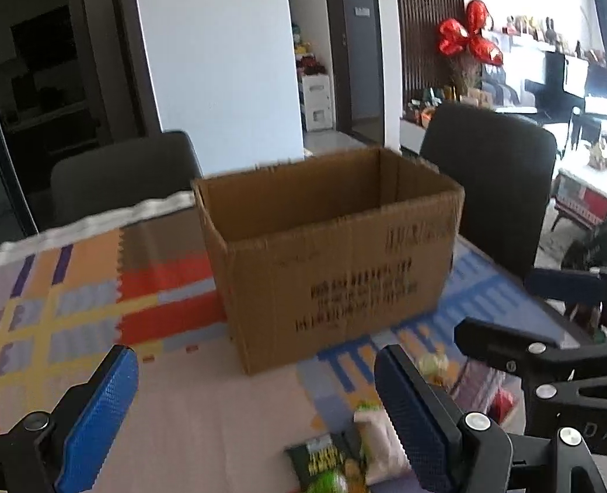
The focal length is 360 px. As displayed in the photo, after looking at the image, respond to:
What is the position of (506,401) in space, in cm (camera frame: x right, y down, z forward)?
(19.1, 13.7, 27.0)

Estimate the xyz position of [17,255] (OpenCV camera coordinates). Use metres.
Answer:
(-0.571, 0.015, 0.556)

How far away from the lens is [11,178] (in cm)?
120.8

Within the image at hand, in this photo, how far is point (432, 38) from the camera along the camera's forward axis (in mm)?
2288

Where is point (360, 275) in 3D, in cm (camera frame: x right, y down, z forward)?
(5.1, 2.5, 31.1)

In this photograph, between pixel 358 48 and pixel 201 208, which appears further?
pixel 358 48

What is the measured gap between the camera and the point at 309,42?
361.6cm

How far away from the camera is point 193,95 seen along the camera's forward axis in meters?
1.303

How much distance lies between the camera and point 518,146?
0.701 meters

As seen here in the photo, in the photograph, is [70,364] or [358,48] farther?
[358,48]

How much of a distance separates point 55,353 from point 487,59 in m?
2.888

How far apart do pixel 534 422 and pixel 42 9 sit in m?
3.855

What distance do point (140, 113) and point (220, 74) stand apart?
1.194 ft

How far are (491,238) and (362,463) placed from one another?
2.337 feet

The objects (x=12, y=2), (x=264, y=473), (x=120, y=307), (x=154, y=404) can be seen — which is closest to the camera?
(x=264, y=473)

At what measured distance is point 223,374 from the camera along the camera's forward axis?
1.107 feet

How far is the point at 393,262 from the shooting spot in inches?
12.58

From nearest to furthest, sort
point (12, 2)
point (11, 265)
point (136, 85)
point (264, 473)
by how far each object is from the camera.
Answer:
1. point (264, 473)
2. point (11, 265)
3. point (136, 85)
4. point (12, 2)

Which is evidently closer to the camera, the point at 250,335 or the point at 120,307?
the point at 250,335

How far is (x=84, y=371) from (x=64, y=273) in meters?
0.243

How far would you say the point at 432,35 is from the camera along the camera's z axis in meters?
2.275

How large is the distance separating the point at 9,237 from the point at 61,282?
4.606 ft

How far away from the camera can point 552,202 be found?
1836 millimetres
